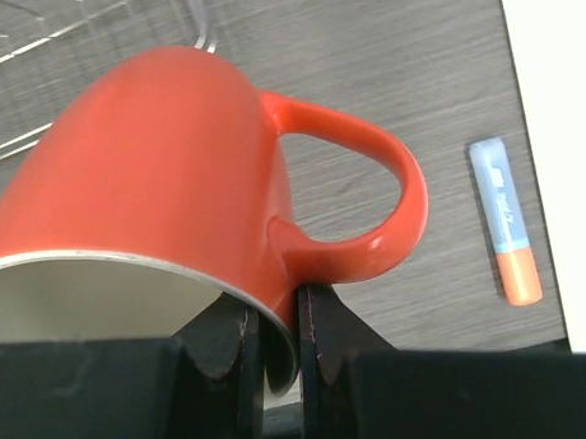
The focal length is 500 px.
Query: If the rule is 'grab the orange mug at (148, 205) unless it is closer to the camera than the orange marker at (488, 154)', should the orange mug at (148, 205) be grabbed?
Result: no
Query: If the orange marker at (488, 154) is the target, which direction of camera turn would correct the aim, right or left?
Result: right
Query: To start with the rightmost of the two items in the image, which should the arm pick up, the orange mug at (148, 205) or the orange marker at (488, 154)?
Result: the orange marker
